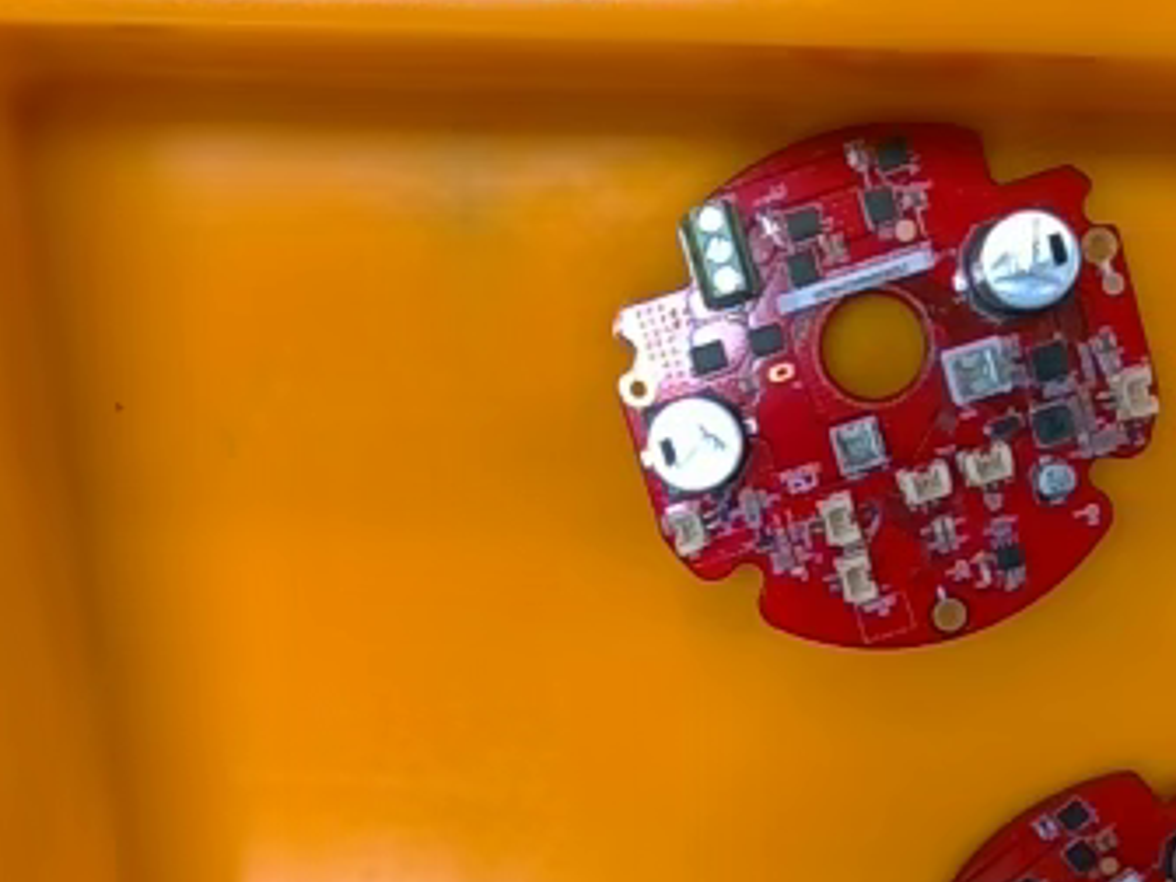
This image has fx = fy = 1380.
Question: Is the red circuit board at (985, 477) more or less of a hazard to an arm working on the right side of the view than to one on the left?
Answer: more

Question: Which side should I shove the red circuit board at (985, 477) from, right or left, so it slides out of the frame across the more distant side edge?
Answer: right

